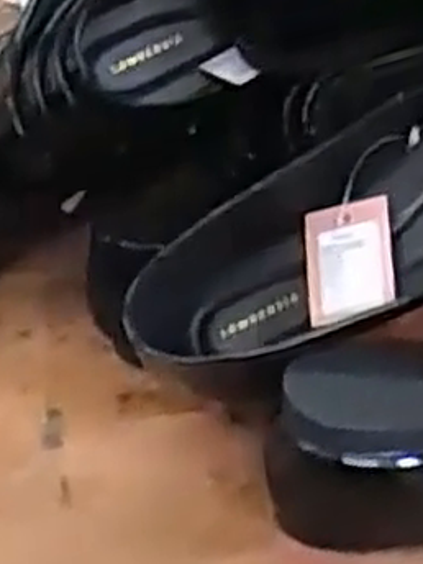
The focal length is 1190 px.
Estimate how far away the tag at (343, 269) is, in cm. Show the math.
Edges: (349, 201), (349, 318)
Actual span ≈ 4.9 cm
Span in pixels = 318 - 201 = 117 px
Depth = focal length · actual span / span in pixels = 1190 · 4.9 / 117 = 49.8 cm
